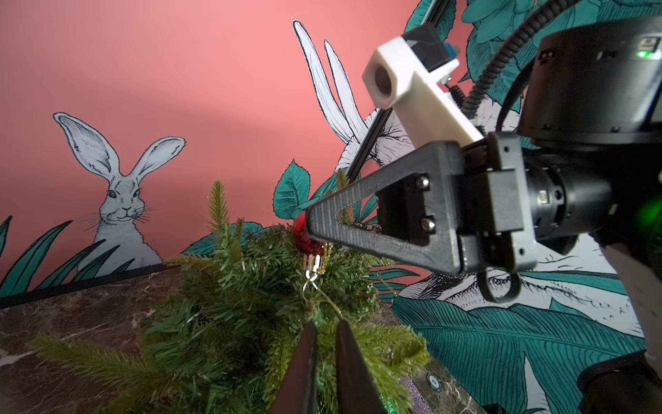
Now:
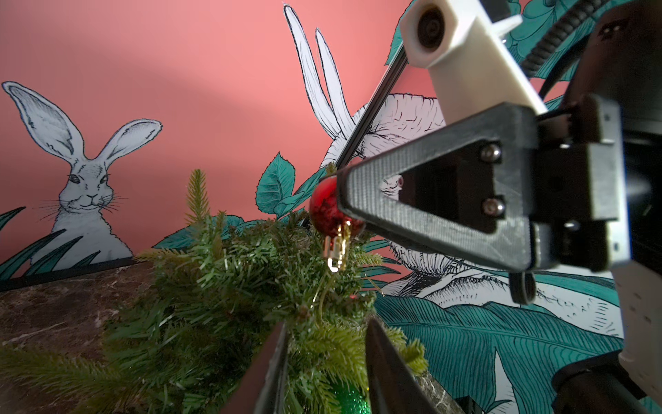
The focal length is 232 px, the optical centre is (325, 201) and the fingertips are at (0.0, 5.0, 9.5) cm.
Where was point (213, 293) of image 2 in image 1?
[232, 293]
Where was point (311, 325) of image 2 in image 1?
[317, 318]
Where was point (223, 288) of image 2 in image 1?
[241, 288]
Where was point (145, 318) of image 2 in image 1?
[175, 315]
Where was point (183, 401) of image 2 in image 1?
[209, 391]
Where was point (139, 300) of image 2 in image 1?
[170, 299]
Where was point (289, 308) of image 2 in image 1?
[299, 304]
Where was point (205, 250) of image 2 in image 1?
[225, 254]
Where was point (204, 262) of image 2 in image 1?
[224, 264]
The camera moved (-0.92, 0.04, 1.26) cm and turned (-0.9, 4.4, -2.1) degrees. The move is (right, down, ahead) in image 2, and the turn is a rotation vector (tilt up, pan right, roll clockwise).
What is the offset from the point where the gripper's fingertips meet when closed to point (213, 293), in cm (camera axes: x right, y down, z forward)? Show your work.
Match in image 1: (232, 293)
Lens distortion: small
With the camera's turn undone = (232, 293) rotated by (0.9, -4.4, 2.1) degrees = (208, 288)
Disparity in x = 208 − 213 = -5 px, too small to triangulate
Depth ≈ 16.3 cm
Right of the camera ≈ -7.9 cm
Down from the camera ≈ 6.1 cm
From the fingertips = (right, down, depth) − fingertips = (-7.9, 6.1, 16.3) − (0.0, 5.0, 9.5) = (-7.9, 1.1, 6.8) cm
Between the fingers? no
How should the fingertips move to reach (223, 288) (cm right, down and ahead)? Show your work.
Match in image 1: (241, 288)
Lens distortion: small
With the camera's turn undone = (241, 288) rotated by (0.9, -4.4, 2.1) degrees = (218, 283)
Disparity in x = 218 − 223 = -5 px, too small to triangulate
Depth ≈ 15.7 cm
Right of the camera ≈ -6.9 cm
Down from the camera ≈ 5.6 cm
From the fingertips = (right, down, depth) − fingertips = (-6.9, 5.6, 15.7) − (0.0, 5.0, 9.5) = (-6.9, 0.6, 6.2) cm
Between the fingers? no
